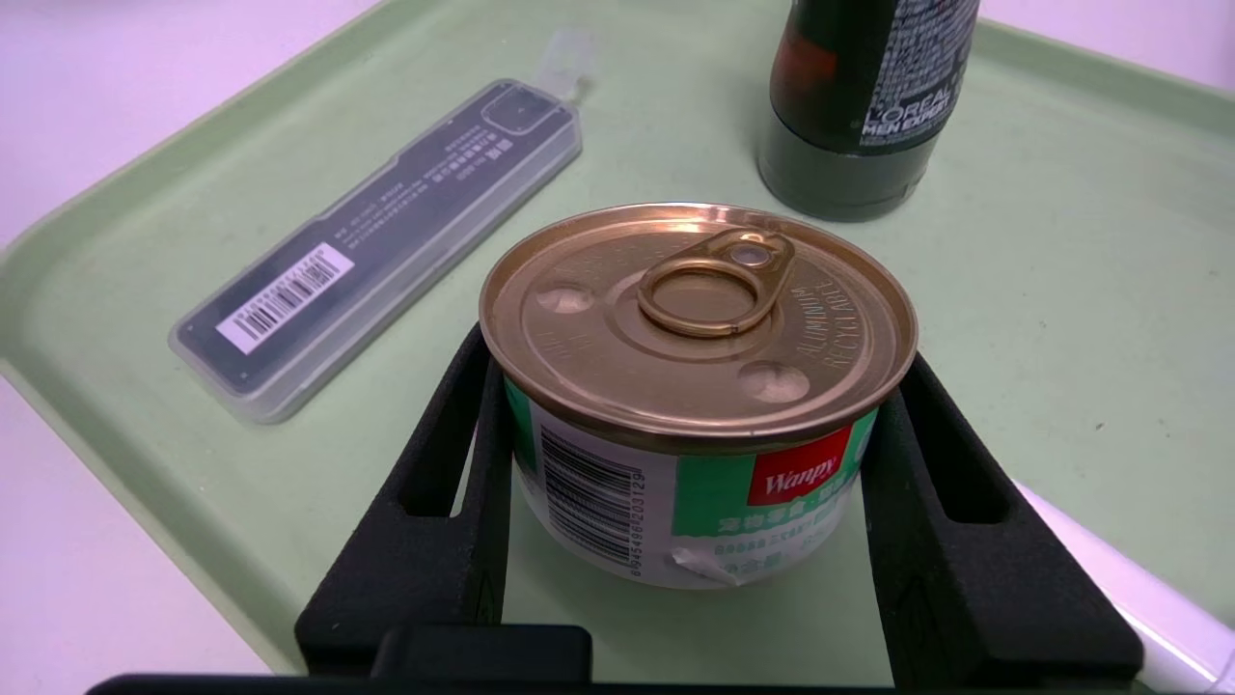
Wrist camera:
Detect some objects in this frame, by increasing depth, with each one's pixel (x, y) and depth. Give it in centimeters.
white tube: [1187, 648], 10.9 cm
black bottle: [864, 93], 14.1 cm
plastic case: [264, 343], 15.0 cm
green tray: [1064, 253], 17.1 cm

